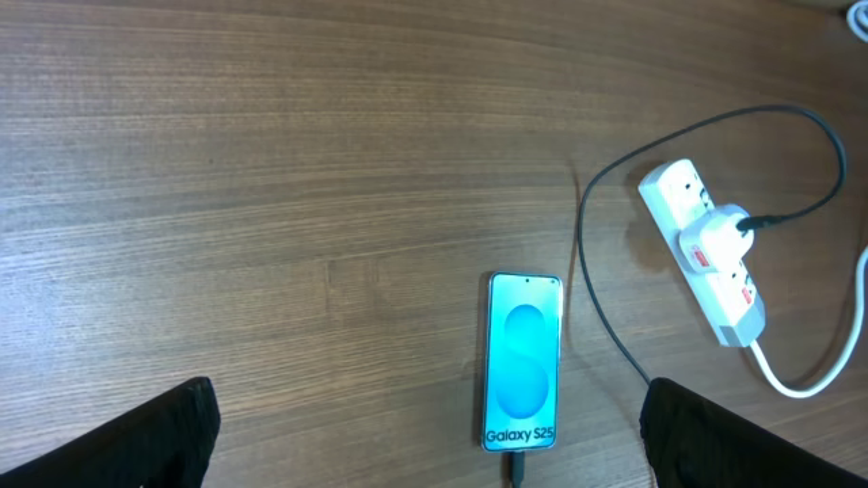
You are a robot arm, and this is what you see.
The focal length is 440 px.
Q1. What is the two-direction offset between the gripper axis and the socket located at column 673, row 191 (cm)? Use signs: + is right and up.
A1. [23.0, -6.7]

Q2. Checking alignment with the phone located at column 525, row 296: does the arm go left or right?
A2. right

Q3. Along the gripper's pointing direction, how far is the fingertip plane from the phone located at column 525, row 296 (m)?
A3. 0.244

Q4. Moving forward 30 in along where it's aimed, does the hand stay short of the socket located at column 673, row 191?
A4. no

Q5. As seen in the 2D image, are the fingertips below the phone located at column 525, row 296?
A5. yes

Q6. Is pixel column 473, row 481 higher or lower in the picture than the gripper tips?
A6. lower

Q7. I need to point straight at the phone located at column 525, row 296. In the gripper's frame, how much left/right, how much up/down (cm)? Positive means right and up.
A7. [7.7, -13.0]

